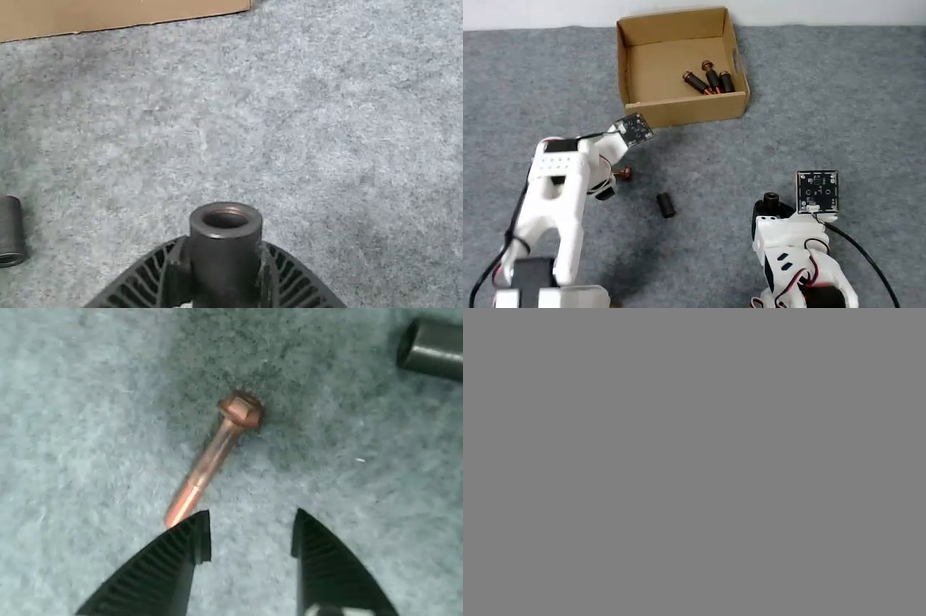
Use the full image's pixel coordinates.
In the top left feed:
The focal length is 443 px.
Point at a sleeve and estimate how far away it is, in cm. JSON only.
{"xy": [3, 230], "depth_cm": 22.6}
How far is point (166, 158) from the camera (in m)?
0.25
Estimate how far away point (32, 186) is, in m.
0.25
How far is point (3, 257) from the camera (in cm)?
22.4
